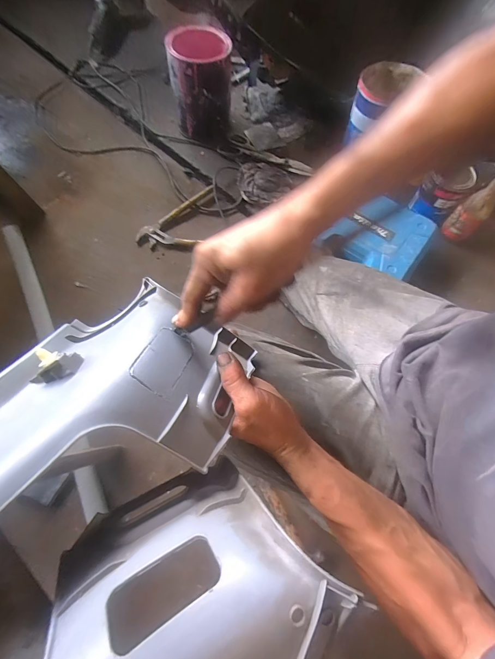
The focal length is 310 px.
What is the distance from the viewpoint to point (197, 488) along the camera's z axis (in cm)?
25.9

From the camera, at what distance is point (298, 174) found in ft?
2.76

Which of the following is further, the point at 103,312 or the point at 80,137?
the point at 80,137

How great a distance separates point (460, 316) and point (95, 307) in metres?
0.70

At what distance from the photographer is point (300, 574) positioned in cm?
19.3

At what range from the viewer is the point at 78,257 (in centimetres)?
74.7

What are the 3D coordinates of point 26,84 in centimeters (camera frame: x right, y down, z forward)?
(-69.7, -77.4, 96.2)

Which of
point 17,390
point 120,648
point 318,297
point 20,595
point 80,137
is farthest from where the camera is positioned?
point 80,137

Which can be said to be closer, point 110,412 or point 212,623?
point 212,623

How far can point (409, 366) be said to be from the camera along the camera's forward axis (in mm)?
373

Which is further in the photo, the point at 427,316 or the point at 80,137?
the point at 80,137

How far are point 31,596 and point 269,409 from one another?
20.9cm

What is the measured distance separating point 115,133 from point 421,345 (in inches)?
40.02

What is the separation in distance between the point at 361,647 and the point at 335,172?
0.74 m

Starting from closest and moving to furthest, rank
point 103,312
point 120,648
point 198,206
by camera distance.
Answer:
point 120,648 → point 103,312 → point 198,206

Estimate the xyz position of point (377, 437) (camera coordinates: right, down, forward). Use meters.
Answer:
(0.146, 0.121, 0.342)

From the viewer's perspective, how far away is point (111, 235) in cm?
77.4

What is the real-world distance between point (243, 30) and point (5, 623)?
1.00 m

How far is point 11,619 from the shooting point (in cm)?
19.2

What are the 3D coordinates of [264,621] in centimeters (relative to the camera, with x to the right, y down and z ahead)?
(1.0, 17.0, 17.8)

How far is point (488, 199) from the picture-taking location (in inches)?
26.72

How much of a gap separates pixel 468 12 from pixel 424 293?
0.92 meters

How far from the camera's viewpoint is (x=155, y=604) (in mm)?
183
